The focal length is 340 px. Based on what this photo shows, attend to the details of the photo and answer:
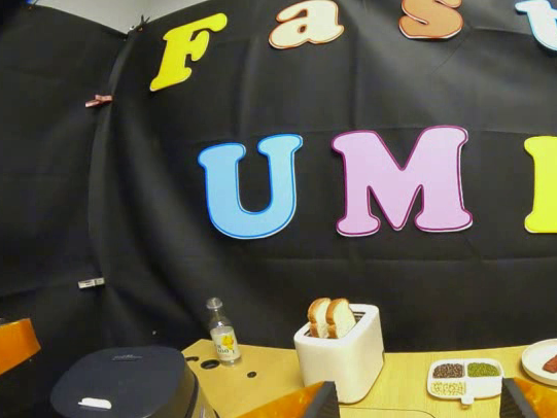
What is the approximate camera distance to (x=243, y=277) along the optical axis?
94.7 centimetres

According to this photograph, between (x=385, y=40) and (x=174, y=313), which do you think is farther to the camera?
(x=174, y=313)

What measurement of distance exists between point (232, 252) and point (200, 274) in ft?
0.461

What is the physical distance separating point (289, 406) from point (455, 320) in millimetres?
812

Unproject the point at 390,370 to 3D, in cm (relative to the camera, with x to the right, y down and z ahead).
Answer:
(22.0, 40.5, 61.8)

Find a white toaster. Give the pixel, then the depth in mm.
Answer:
(338,349), 513 mm

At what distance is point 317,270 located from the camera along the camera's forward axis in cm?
87.0

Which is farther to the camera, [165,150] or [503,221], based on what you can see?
[165,150]

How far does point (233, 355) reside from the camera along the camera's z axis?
749mm

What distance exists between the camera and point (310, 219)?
879 mm

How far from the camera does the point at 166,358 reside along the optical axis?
0.418 metres

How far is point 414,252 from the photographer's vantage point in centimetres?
78.3

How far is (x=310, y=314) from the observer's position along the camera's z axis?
589 mm

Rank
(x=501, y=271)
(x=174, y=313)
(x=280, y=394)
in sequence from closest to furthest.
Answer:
(x=280, y=394) → (x=501, y=271) → (x=174, y=313)

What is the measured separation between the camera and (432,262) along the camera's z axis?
2.509ft

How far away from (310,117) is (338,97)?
10.0 centimetres

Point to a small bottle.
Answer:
(221, 339)

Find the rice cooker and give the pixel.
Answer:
(122, 395)

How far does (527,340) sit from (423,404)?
1.583 ft

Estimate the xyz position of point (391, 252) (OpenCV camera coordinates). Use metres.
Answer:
(0.289, 0.128, 0.803)
